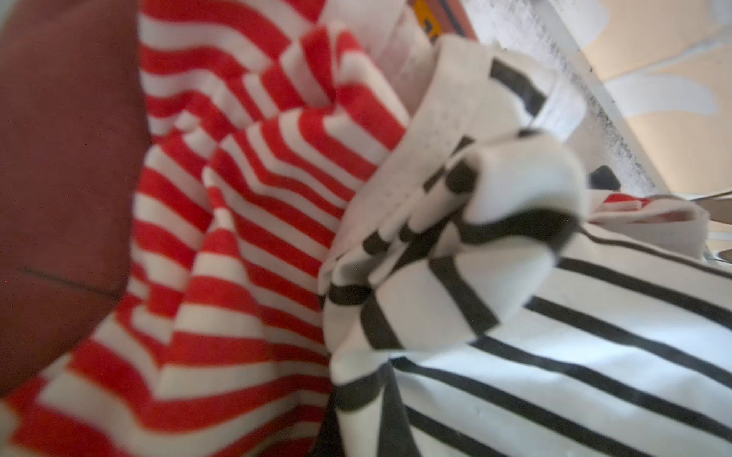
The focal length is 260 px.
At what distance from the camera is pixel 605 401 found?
0.082 meters

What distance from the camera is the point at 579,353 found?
0.084 m

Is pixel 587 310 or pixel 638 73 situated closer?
pixel 587 310

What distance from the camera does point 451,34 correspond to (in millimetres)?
76

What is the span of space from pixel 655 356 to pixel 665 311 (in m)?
0.014

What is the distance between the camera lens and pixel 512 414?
0.082 m

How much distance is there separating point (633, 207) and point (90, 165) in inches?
8.03

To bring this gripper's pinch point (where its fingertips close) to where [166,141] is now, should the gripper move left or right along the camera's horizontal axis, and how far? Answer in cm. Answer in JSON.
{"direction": "left", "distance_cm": 4.7}

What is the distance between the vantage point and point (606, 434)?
81 millimetres

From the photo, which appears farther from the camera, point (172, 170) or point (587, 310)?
point (587, 310)

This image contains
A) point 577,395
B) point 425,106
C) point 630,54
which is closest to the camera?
point 425,106

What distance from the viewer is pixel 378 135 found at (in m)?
0.060

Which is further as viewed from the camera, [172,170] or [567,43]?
[567,43]

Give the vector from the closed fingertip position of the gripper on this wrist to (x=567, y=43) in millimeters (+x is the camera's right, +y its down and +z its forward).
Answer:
(138, -168, 79)

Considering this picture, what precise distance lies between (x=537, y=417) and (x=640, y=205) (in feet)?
0.379

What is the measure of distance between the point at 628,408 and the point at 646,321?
0.027m

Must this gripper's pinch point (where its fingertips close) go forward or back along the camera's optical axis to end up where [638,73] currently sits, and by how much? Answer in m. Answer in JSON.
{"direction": "forward", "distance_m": 0.085}

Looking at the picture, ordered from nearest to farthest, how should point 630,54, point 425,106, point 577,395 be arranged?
point 425,106, point 577,395, point 630,54

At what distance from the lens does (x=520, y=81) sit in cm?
6.1

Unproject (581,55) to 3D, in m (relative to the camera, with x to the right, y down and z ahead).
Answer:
(0.157, -0.116, 0.184)

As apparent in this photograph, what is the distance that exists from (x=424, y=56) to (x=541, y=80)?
0.030m

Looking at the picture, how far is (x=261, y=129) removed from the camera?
0.061 meters

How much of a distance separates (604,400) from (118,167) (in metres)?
0.148

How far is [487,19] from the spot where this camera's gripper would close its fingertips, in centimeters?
16.2

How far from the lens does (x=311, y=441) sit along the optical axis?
0.252 feet

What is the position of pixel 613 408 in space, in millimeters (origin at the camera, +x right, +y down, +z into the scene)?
(80, 55, 82)

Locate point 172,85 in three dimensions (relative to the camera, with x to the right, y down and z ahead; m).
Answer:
(-0.043, -0.030, 0.057)
